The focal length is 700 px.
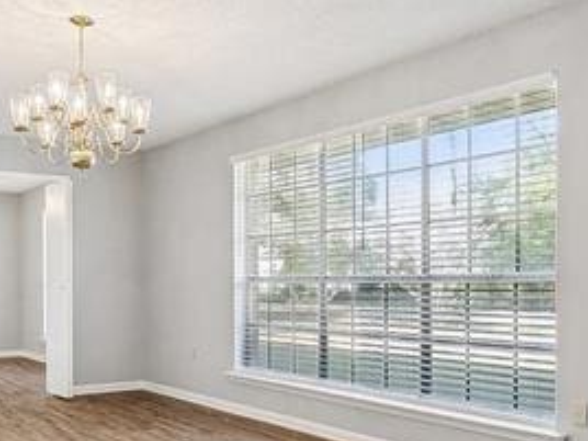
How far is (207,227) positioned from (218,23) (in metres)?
2.85

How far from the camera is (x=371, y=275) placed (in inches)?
197

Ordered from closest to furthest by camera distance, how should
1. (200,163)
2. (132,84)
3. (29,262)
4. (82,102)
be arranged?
(82,102), (132,84), (200,163), (29,262)

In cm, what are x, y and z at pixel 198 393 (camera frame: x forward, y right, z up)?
(651, -93, -166)

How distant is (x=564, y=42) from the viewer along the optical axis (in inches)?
159

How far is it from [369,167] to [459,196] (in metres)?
0.79

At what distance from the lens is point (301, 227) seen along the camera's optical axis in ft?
18.6

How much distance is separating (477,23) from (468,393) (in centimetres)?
216

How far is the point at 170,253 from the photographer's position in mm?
6977

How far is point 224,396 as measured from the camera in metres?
6.18

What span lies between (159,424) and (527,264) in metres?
3.08

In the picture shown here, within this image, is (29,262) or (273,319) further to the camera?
(29,262)

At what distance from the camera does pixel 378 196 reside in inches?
198

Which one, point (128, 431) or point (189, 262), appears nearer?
point (128, 431)

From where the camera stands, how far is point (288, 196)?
19.0ft

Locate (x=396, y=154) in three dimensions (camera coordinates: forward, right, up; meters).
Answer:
(4.92, 0.65, 0.44)

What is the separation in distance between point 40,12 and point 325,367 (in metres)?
3.27

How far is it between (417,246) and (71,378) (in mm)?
3920

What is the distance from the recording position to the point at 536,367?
13.5ft

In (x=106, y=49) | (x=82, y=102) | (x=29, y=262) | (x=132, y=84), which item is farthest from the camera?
(x=29, y=262)

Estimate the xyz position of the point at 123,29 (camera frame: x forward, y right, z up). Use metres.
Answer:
(3.90, -0.98, 1.09)

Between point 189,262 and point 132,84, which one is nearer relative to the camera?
point 132,84

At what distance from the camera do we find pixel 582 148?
393 cm
